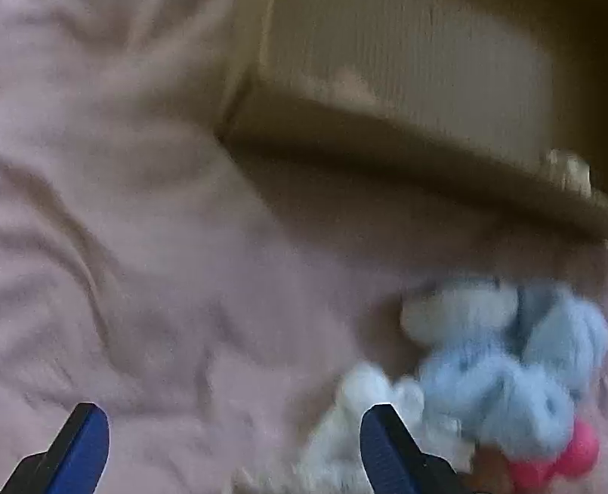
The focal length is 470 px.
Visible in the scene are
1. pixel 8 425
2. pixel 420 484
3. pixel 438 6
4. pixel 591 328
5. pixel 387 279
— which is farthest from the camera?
pixel 438 6

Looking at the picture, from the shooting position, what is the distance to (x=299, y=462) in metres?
0.16

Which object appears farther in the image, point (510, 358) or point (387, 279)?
point (387, 279)

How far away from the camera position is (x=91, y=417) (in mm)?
95

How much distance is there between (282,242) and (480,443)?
11.6 centimetres

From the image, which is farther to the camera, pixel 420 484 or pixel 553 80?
pixel 553 80

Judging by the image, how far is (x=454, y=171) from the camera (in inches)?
7.17

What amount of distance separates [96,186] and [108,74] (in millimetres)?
69

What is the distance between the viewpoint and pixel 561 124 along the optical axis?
0.28 meters

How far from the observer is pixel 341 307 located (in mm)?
196

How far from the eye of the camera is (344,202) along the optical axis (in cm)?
21.4

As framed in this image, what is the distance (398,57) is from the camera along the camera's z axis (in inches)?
9.57

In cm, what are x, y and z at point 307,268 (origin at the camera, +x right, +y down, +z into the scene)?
(0.2, 0.9, 19.6)

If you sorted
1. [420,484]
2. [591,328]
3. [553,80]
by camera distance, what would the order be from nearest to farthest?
1. [420,484]
2. [591,328]
3. [553,80]

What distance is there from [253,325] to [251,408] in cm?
3.2

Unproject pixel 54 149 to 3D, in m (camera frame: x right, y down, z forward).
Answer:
(-0.105, -0.044, 0.175)

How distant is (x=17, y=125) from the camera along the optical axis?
175 millimetres

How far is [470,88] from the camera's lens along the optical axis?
25.7 centimetres

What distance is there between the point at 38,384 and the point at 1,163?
96 mm

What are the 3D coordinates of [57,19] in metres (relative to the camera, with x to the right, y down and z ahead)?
(-0.128, -0.128, 0.206)

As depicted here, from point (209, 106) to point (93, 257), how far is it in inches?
3.55

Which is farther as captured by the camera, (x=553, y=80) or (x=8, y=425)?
(x=553, y=80)

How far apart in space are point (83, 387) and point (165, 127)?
0.12 meters
